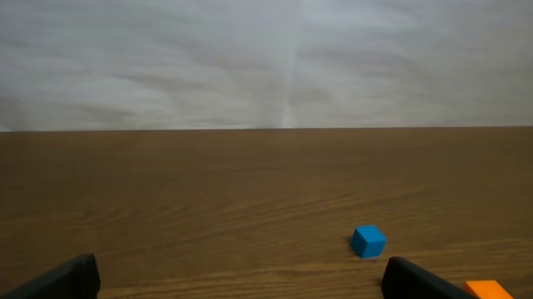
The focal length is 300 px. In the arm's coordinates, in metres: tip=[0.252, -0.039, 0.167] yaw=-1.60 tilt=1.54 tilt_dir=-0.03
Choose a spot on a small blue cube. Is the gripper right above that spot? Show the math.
Small blue cube: at (368, 240)
Going straight down, the gripper lands: below the image
Error right in the image ≈ 0.156 m
Error up in the image ≈ 0.196 m
Image right, in the arm's axes = (cos(yaw), sin(yaw)) = (cos(-1.60), sin(-1.60)) = (-0.029, -1.000)
Image up, in the arm's axes = (-sin(yaw), cos(yaw)) = (1.000, -0.029)
Move = error right × image right + error up × image up = 0.156 × (-0.029, -1.000) + 0.196 × (1.000, -0.029) = (0.191, -0.162) m
Target = tip + move = (0.252, -0.039) + (0.191, -0.162) = (0.443, -0.201) m
Distance to move = √(0.191² + (-0.162)²) = 0.250 m
Lined up (within 0.02 m)? 0.250 ≥ 0.02, so no
